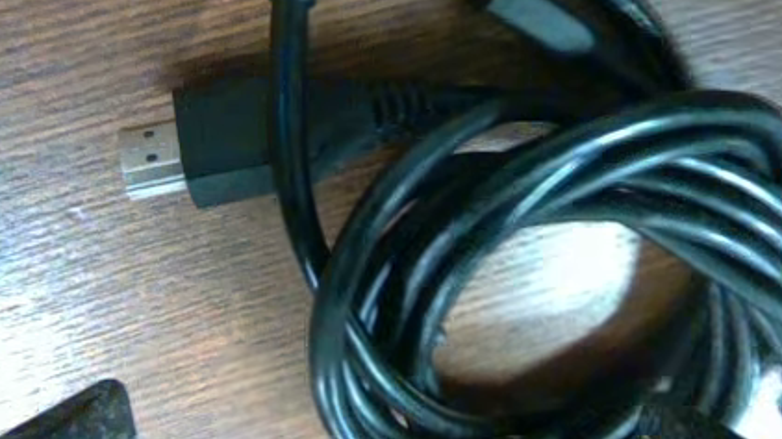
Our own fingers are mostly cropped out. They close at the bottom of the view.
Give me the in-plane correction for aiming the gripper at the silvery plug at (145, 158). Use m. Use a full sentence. The move is 0.039 m to the left and 0.037 m up.
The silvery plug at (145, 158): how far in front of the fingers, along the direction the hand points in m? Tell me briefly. Around 0.018 m to go.
